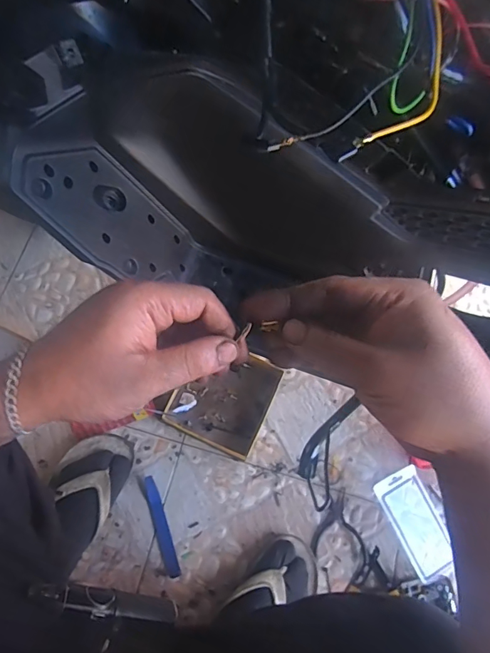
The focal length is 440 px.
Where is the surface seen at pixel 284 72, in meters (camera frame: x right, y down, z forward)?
(0.028, -0.190, 0.351)

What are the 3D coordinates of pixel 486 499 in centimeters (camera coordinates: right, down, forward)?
(12.1, 8.8, 23.1)

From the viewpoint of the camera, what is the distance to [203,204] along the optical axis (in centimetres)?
48.0

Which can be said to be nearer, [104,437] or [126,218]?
[126,218]

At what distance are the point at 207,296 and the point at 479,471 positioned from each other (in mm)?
166

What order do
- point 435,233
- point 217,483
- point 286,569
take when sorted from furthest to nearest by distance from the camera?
1. point 217,483
2. point 286,569
3. point 435,233

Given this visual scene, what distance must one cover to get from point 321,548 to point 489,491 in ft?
1.967

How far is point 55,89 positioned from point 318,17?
7.79 inches

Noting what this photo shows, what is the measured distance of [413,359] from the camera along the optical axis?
221 mm

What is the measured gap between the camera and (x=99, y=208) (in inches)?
16.95

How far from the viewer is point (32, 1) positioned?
31.6 centimetres

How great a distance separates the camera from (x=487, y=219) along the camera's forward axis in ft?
1.363

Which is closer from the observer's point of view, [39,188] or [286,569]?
[39,188]

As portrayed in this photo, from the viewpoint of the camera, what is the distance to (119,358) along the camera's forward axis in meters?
0.228

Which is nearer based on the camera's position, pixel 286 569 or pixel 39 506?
pixel 39 506

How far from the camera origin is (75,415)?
0.229 m

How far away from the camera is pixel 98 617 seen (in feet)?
1.056

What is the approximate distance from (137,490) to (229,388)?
239 millimetres

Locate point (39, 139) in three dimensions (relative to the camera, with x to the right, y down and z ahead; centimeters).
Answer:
(-16.7, -15.1, 35.8)

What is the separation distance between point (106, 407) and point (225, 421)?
0.569 m

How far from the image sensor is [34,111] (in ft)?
1.107

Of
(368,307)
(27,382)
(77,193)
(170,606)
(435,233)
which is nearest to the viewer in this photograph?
(27,382)

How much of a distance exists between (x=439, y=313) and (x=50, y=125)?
1.065 feet
